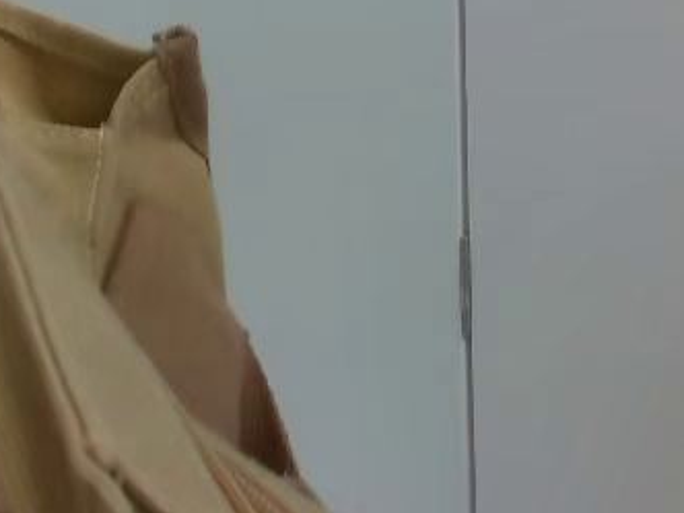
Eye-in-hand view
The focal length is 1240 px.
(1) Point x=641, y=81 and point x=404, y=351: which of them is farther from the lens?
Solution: Point x=404, y=351 is the more distant one.
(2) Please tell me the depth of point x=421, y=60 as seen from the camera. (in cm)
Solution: That's 59.3 centimetres.
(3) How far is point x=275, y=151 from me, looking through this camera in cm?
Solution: The depth is 65.4 centimetres.
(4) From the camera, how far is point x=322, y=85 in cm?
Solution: That's 63.2 centimetres.
